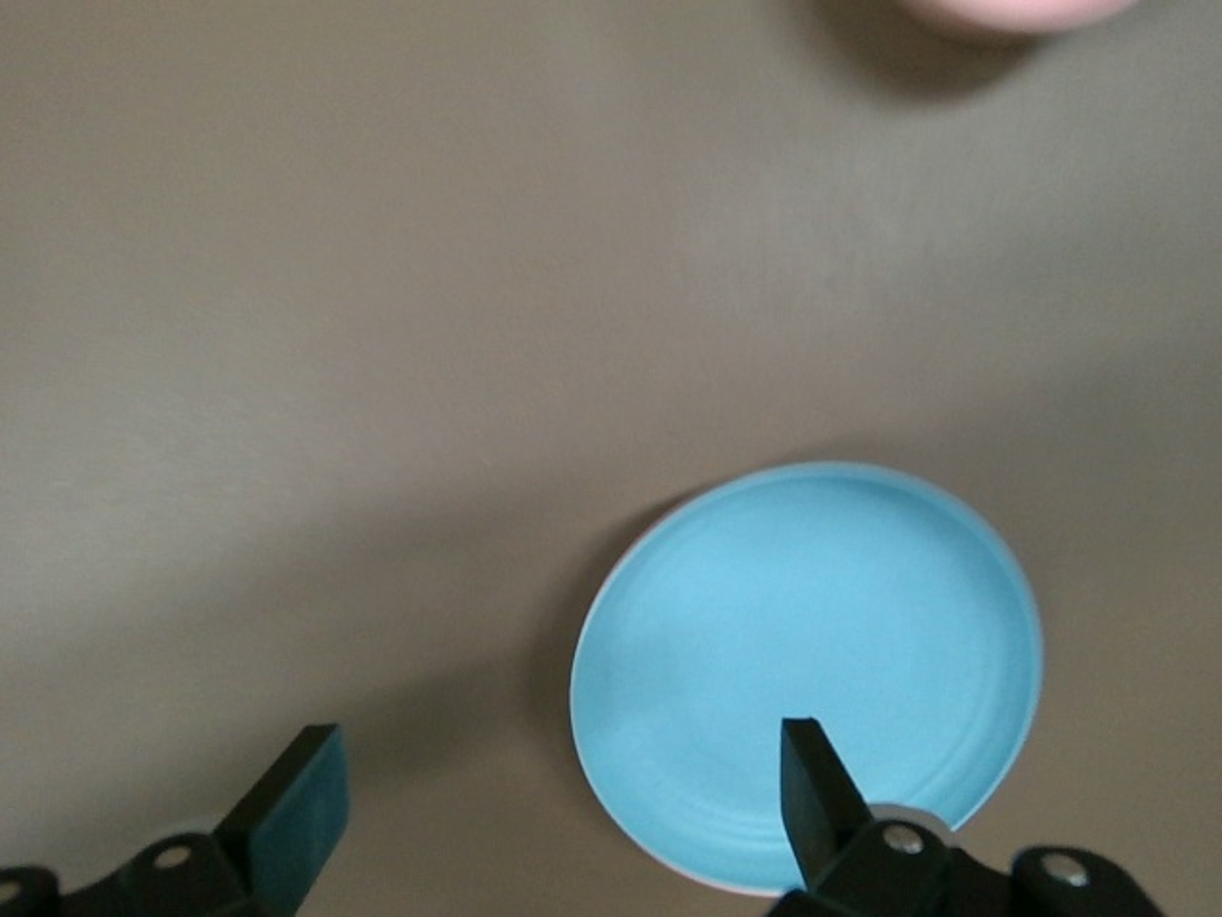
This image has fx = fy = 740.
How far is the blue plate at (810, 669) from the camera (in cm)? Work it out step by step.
True size ≈ 20.8 cm
Edge pixels: (577, 751), (1030, 589)
Size in the image = √((1030 - 577)² + (751 - 589)²) = 481 px
Depth = focal length × true size / size in the image = 740 × 20.8 / 481 = 32.0 cm
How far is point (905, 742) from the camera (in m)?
0.341
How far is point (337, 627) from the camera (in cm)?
35.2
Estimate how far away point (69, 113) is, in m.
0.323
